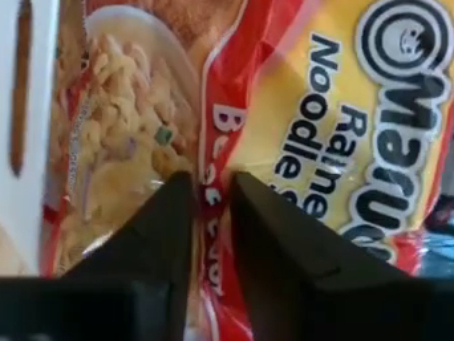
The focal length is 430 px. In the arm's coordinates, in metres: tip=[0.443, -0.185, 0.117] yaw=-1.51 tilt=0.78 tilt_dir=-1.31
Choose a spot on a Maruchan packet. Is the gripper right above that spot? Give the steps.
Maruchan packet: pixel (274, 104)
Going straight down, the gripper lands at: (7, 115)
Error right in the image ≈ 0.008 m
Error up in the image ≈ 0.023 m
Image right, in the arm's axes = (cos(yaw), sin(yaw)) = (cos(-1.51), sin(-1.51)) = (0.061, -0.998)
Image up, in the arm's axes = (-sin(yaw), cos(yaw)) = (0.998, 0.061)
Move = error right × image right + error up × image up = 0.008 × (0.061, -0.998) + 0.023 × (0.998, 0.061) = (0.023, -0.007) m
Goal = tip + move = (0.443, -0.185) + (0.023, -0.007) = (0.466, -0.192) m
Distance to move = √(0.023² + (-0.007)²) = 0.024 m
Lined up (within 0.02 m)? 0.024 ≥ 0.02, so no
